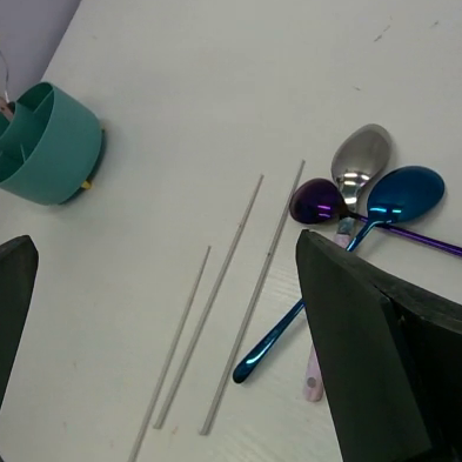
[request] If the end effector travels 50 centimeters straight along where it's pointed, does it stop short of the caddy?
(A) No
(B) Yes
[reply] A
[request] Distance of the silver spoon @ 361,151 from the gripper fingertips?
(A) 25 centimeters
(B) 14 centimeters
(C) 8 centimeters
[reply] A
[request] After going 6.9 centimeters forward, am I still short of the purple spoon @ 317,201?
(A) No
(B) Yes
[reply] B
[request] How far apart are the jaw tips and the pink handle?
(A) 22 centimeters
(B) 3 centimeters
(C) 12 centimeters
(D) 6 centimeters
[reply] A
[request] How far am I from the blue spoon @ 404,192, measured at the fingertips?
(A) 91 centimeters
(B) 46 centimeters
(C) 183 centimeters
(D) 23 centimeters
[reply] D
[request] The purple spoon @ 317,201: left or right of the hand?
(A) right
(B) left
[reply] A
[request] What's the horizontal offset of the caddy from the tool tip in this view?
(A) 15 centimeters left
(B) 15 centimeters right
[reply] A
